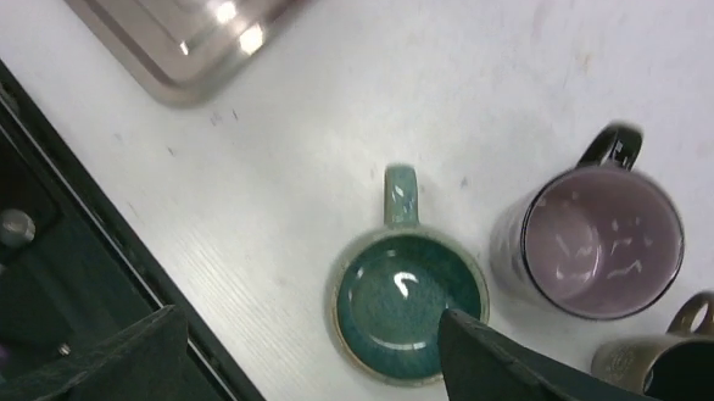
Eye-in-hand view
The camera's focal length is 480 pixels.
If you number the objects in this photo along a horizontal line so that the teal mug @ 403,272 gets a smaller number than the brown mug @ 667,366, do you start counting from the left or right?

left

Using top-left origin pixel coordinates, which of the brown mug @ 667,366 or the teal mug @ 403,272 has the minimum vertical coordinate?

the teal mug

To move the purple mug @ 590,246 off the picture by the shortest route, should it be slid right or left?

right

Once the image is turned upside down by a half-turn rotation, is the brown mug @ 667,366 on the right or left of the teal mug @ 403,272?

left

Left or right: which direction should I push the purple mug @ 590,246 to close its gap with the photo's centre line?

left

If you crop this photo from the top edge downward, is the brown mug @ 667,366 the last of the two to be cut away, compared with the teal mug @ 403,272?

yes

